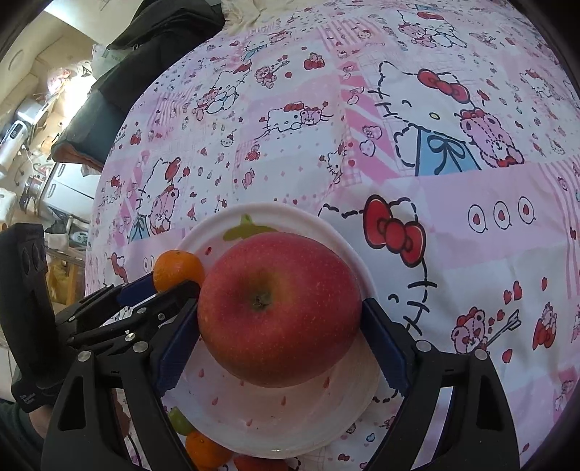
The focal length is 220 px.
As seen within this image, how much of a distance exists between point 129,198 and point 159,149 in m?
0.09

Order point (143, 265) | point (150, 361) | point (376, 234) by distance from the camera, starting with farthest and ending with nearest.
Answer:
1. point (143, 265)
2. point (376, 234)
3. point (150, 361)

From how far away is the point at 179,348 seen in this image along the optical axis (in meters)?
0.08

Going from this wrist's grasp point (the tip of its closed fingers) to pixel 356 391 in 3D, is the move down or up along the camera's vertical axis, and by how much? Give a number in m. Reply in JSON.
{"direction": "down", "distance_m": 0.052}

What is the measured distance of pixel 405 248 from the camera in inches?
4.60

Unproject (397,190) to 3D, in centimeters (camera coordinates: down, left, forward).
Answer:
(-3.1, -7.2, 12.3)

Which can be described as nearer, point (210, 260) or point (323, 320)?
point (323, 320)

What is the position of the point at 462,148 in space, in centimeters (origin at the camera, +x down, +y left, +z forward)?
(-6.4, -12.5, 10.6)

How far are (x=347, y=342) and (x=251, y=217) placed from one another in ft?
0.38

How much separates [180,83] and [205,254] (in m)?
0.40

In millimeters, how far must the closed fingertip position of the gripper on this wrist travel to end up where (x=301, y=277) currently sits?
43

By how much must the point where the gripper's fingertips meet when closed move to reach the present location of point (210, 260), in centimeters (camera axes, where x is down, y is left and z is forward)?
(-1.9, 6.4, 6.4)

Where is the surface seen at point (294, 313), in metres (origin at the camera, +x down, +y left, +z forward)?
(0.029, -0.005, 0.086)

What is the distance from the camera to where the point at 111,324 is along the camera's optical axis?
0.10 m

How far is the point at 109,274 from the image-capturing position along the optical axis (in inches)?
10.19

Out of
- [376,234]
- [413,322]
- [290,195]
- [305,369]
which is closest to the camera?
[305,369]

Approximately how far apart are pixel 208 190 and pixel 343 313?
17.7 centimetres

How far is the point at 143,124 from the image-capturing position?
31.2 centimetres

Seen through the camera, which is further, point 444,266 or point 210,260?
point 210,260

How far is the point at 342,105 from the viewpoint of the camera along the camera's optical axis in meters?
0.16

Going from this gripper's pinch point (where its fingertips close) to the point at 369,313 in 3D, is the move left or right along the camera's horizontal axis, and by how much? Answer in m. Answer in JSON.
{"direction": "right", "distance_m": 0.041}

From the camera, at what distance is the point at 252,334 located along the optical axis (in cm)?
8.6

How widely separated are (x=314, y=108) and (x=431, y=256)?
166 mm

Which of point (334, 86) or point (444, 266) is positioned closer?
point (444, 266)

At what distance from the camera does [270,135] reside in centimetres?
19.8

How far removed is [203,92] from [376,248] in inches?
14.28

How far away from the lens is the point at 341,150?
0.502 ft
